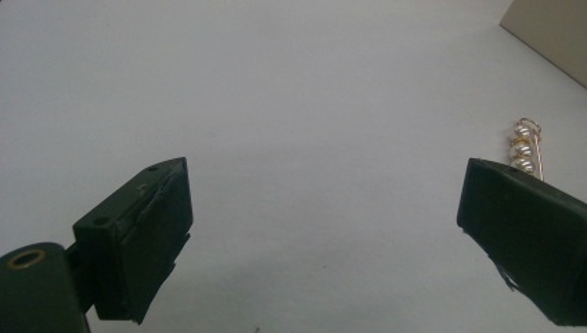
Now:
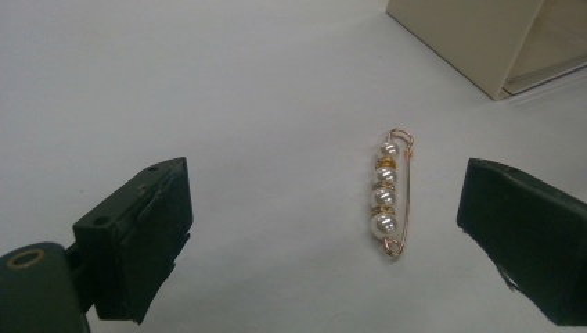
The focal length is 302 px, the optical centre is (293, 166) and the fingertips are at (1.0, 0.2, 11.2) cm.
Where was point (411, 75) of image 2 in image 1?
[531, 79]
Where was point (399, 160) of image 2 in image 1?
[531, 141]
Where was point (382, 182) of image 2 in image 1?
[521, 155]
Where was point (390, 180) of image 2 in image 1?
[528, 154]
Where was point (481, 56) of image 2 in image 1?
out of view
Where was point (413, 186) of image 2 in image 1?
[545, 164]
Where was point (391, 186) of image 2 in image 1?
[530, 158]
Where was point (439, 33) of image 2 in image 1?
[558, 45]
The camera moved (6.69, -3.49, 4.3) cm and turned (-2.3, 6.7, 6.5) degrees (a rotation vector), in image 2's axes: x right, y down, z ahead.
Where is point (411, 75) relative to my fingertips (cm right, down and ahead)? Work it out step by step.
In image 1: (531, 79)
Lens distortion: small
With the camera's turn undone = (531, 79) rotated by (2.3, -6.7, -6.5) degrees = (470, 50)
Shift in x = 470 − 411 = 59 px
Pixels from centre = 470 − 293 = 177 px
Depth = (focal length × move right − pixels from centre × move ahead) ÷ shift = (302 × 6.69 − 177 × 4.3) ÷ 59 = (2020.38 − 761.1) ÷ 59 = 1259.28 ÷ 59 = 21.3 cm
Right of the camera = (x − centre x) × depth ÷ focal length = (411 − 293) × 21.3 ÷ 302 = 8.3 cm
Down from the camera = (y − centre y) × depth ÷ focal length = (75 − 166) × 21.3 ÷ 302 = -6.4 cm
From the fingertips = (right, down, depth) − fingertips = (8.3, -6.4, 21.3) − (1.0, 0.2, 11.2) = (7.3, -6.6, 10.1) cm
Between the fingers? no
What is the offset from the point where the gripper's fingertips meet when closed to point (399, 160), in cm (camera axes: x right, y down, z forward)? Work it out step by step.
In image 1: (531, 141)
Lens distortion: small
With the camera's turn undone = (531, 141) rotated by (2.3, -6.7, -6.5) degrees = (475, 108)
Shift in x = 475 − 399 = 76 px
Pixels from centre = 475 − 293 = 182 px
Depth = (focal length × move right − pixels from centre × move ahead) ÷ shift = (302 × 6.69 − 182 × 4.3) ÷ 76 = (2020.38 − 782.6) ÷ 76 = 1237.78 ÷ 76 = 16.3 cm
Right of the camera = (x − centre x) × depth ÷ focal length = (399 − 293) × 16.3 ÷ 302 = 5.7 cm
Down from the camera = (y − centre y) × depth ÷ focal length = (160 − 166) × 16.3 ÷ 302 = -0.3 cm
From the fingertips = (right, down, depth) − fingertips = (5.7, -0.3, 16.3) − (1.0, 0.2, 11.2) = (4.7, -0.5, 5.1) cm
Between the fingers? no
